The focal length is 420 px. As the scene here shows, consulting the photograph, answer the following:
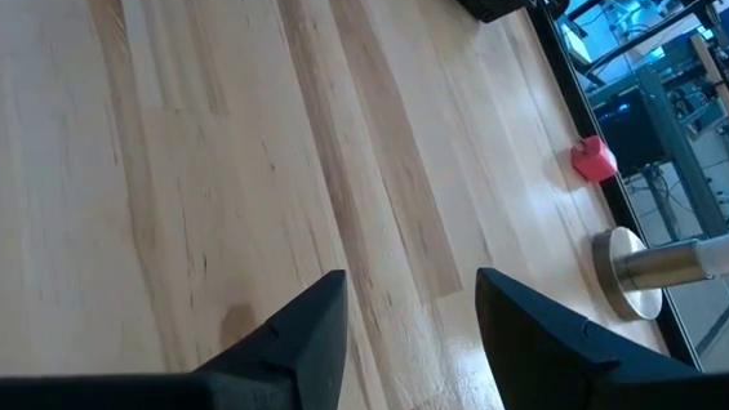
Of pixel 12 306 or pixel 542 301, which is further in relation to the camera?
pixel 12 306

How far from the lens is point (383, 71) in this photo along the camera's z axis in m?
0.30

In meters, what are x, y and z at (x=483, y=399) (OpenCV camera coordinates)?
(0.072, 0.118, 0.249)

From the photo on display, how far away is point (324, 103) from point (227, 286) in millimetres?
127

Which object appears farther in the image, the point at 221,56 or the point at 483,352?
the point at 483,352

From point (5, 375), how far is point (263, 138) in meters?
0.14

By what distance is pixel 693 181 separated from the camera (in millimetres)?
2322

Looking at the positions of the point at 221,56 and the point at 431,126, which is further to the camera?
the point at 431,126

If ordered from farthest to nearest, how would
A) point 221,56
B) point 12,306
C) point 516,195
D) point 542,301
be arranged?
point 516,195 > point 221,56 > point 12,306 > point 542,301

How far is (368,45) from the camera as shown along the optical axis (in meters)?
0.30

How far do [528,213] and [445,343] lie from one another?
6.70 inches

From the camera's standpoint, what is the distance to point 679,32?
8.827ft

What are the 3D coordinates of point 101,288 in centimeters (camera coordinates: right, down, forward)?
(-9.4, 3.0, 15.2)

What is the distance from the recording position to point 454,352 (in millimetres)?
248

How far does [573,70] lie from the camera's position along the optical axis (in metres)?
0.53

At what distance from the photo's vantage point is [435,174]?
30.0cm

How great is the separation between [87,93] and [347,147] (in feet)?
0.43

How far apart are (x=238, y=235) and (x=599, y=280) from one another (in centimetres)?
36.6

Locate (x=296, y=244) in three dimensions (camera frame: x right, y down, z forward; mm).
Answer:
(-33, 20, 208)

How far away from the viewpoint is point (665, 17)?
8.823 feet

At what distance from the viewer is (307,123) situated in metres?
0.24

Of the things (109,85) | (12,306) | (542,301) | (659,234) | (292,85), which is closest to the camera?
(542,301)

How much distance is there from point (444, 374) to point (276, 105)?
0.586 feet
